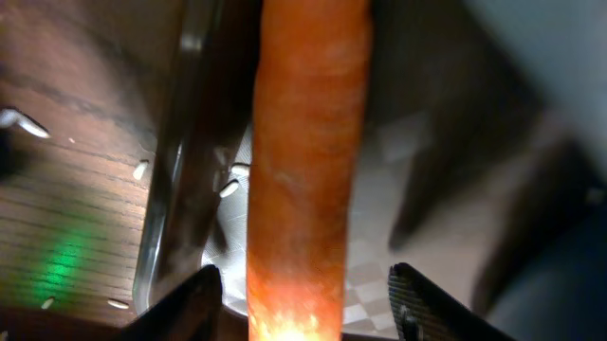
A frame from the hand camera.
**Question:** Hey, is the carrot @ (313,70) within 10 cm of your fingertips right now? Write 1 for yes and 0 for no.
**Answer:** 1

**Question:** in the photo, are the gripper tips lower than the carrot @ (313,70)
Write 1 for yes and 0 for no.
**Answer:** 1

